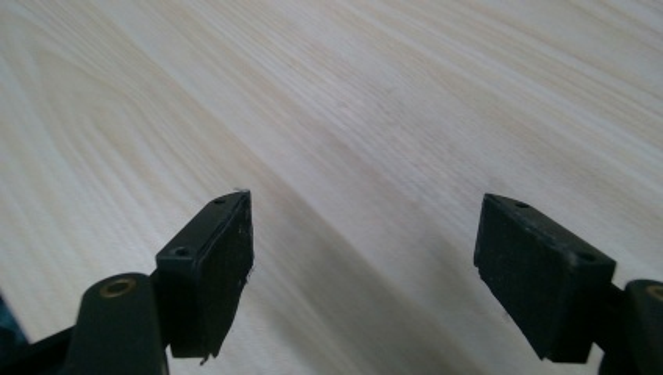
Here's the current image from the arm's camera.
closer to camera (the spot at pixel (296, 92) vs the spot at pixel (619, 336)): spot at pixel (619, 336)
the spot at pixel (394, 183) distance from the spot at pixel (296, 92) (centimetres): 5.8
farther of the spot at pixel (266, 263) and the spot at pixel (283, 52): spot at pixel (283, 52)
farther from viewpoint the spot at pixel (505, 203) vs the spot at pixel (205, 16): spot at pixel (205, 16)
the spot at pixel (394, 183) depth estimate (centimetres): 13.1
